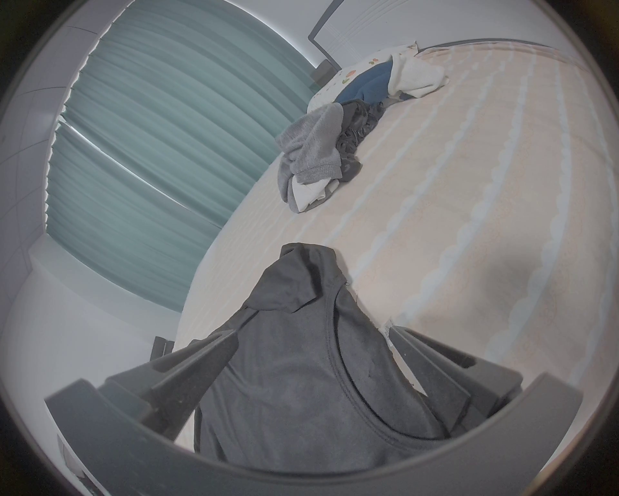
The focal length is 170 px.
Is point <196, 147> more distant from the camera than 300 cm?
no
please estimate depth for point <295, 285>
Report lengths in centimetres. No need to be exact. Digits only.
24
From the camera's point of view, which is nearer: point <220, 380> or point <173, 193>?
point <220, 380>
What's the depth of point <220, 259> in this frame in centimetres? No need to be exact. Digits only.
74
